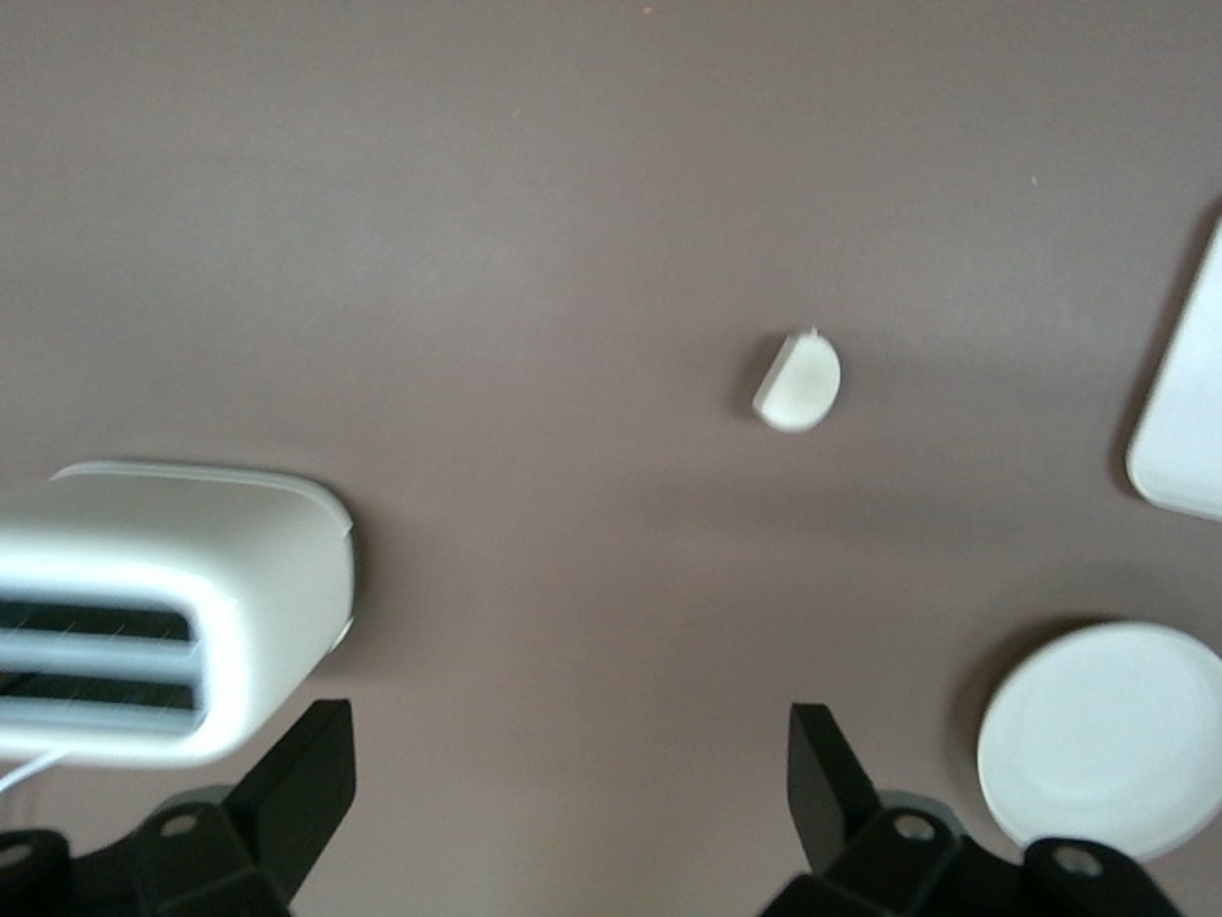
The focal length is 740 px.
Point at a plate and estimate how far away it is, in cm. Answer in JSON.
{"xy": [1104, 740], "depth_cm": 56.9}
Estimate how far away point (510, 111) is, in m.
0.479
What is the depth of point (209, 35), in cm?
47.0
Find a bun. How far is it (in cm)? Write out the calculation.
Pixel: (797, 381)
Edge pixels: (777, 430), (826, 340)
Apparent size = √((826 − 777)² + (430 − 340)²) = 102 px
Physical size ≈ 6.6 cm
Depth = focal length × physical size / apparent size = 740 × 6.6 / 102 = 47.9 cm
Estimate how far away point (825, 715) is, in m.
0.140
